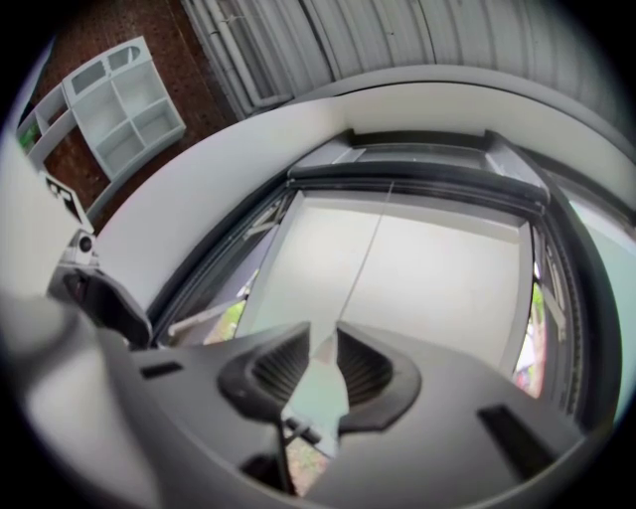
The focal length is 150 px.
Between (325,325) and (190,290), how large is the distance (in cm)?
40.2

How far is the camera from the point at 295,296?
0.475 metres

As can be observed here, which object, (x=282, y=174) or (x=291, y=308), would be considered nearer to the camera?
(x=291, y=308)

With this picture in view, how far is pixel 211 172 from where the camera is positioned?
0.378 metres

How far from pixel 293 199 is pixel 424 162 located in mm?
468

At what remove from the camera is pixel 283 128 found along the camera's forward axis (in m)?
0.532

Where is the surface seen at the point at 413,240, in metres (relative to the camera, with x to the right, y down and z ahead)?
(0.253, -0.027, 0.371)

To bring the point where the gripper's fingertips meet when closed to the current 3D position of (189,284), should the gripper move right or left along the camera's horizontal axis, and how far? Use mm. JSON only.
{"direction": "left", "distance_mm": 370}

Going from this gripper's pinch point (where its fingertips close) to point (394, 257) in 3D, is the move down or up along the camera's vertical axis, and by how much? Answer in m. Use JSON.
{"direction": "up", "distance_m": 0.032}

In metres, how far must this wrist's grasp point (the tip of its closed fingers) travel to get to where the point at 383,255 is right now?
0.342

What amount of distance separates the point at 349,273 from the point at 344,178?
29.4 centimetres

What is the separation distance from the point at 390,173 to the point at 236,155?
495 mm

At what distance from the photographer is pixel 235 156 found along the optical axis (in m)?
0.423

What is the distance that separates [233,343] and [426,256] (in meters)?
0.423

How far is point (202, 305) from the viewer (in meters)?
0.408

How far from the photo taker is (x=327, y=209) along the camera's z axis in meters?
0.549

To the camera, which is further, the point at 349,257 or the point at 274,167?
the point at 274,167

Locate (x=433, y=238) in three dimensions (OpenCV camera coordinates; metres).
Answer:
(0.303, -0.032, 0.347)

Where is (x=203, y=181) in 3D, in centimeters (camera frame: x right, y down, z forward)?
(-36.2, -21.1, 36.7)

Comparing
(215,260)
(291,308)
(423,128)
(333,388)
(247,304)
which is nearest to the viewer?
(333,388)

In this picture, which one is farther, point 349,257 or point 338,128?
point 338,128

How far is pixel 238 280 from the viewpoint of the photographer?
20.38 inches

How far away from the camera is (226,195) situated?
444mm

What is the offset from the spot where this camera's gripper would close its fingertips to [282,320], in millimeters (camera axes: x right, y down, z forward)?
(-120, 181, 357)

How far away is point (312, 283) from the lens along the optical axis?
1.521ft

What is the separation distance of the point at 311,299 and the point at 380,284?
0.678 ft

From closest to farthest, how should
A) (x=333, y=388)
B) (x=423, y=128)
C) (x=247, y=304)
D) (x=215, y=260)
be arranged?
(x=333, y=388) → (x=215, y=260) → (x=247, y=304) → (x=423, y=128)
